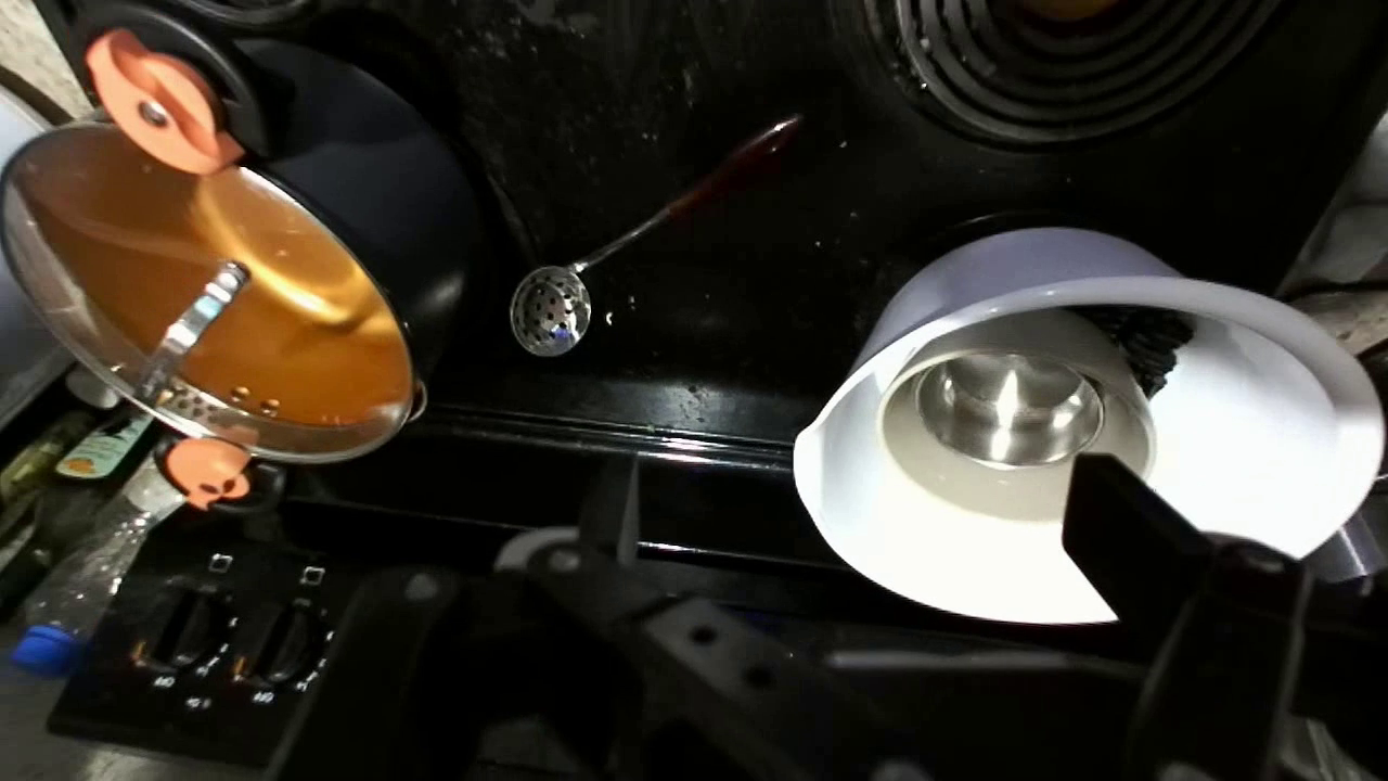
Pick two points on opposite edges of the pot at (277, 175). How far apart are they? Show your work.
Real size ≈ 25.3 cm
Opposite edges: (159, 417), (310, 50)
Apparent size = sqrt((310 - 159)^2 + (417 - 50)^2) = 397 px
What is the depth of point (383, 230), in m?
0.421
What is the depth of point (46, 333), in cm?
61.1
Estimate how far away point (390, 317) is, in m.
0.426
